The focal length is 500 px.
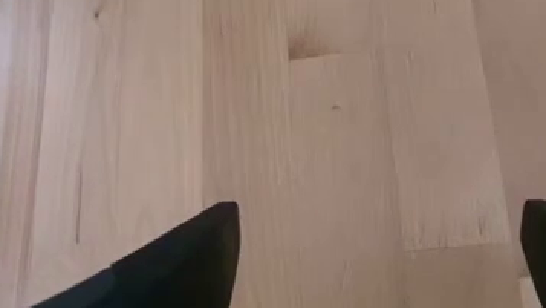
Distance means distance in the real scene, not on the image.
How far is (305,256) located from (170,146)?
0.294 feet

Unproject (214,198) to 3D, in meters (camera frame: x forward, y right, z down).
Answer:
(0.248, -0.027, 0.021)

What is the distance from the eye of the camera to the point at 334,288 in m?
0.221

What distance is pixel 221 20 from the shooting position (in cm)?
27.3

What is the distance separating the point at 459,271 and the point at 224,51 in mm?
160

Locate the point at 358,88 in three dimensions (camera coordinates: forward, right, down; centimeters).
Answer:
(24.1, 4.2, -3.2)

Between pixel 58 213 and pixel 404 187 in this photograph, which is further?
pixel 58 213

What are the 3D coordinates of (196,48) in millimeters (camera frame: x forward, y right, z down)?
(272, -40, -56)

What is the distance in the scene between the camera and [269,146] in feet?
0.809

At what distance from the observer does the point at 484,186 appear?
0.212 meters

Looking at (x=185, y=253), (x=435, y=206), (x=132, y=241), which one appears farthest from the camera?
(x=132, y=241)

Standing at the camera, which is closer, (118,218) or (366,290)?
(366,290)

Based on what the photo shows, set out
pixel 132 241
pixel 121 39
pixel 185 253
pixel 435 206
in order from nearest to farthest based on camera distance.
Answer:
pixel 185 253 < pixel 435 206 < pixel 132 241 < pixel 121 39

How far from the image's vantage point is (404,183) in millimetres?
223

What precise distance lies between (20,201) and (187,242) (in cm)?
22.8

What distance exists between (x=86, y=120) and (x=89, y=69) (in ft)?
0.096

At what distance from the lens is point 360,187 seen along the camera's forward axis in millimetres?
228

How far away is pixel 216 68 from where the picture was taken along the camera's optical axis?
266 millimetres

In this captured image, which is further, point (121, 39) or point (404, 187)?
point (121, 39)

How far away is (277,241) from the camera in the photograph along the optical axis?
0.768 ft

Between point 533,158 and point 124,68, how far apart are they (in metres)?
0.214

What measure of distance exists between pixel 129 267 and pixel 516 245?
0.178 metres

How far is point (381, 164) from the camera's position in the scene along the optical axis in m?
0.228
